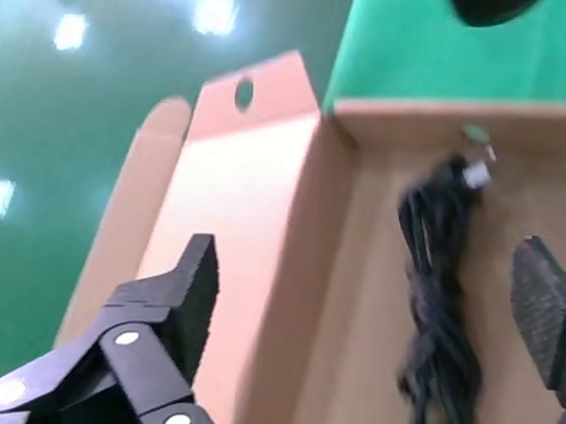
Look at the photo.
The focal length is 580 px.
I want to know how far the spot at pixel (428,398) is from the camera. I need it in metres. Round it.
~0.31 m
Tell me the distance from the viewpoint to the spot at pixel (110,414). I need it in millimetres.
~108 mm
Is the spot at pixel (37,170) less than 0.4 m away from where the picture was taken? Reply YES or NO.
NO
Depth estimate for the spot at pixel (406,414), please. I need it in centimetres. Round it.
~32 cm
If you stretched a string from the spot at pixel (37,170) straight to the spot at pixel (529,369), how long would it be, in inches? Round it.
~19 in
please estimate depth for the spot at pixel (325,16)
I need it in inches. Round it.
~19 in
